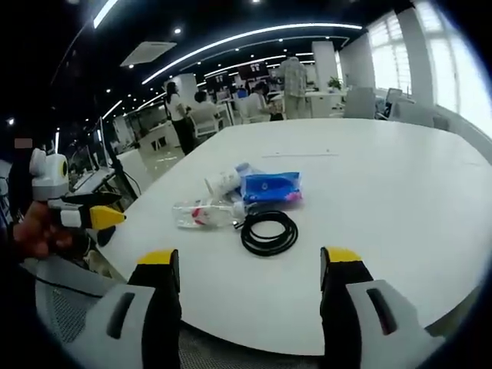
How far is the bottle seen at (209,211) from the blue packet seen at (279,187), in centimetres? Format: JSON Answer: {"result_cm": 16.7}
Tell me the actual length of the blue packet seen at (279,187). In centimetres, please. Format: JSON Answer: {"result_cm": 13.4}
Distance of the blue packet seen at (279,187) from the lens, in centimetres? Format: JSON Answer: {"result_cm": 37.5}
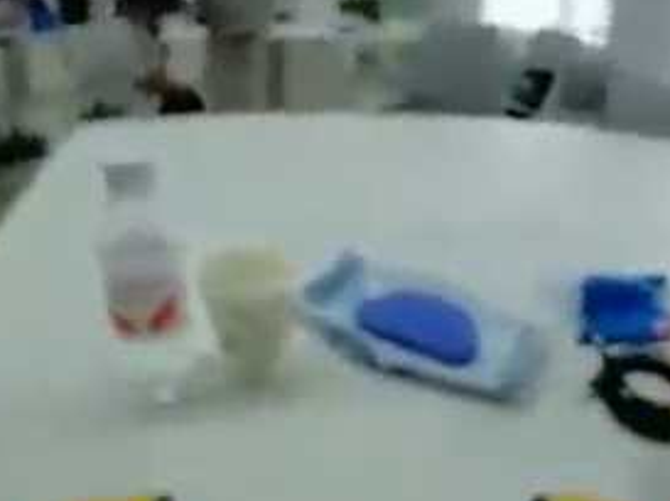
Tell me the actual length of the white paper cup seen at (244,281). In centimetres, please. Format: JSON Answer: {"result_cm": 9.4}
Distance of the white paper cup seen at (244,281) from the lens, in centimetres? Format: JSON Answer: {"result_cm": 34.7}
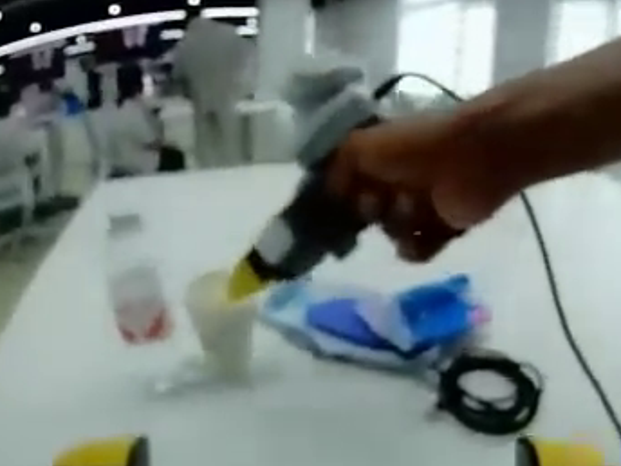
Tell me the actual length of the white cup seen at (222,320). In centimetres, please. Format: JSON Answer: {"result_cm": 10.6}
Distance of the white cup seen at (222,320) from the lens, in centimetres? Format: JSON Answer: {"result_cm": 32.7}
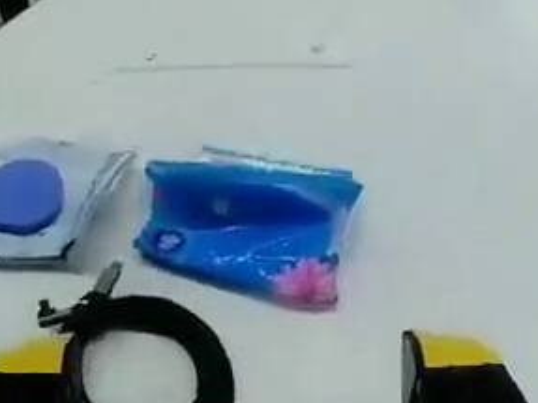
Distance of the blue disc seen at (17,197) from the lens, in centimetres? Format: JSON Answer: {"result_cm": 29.1}
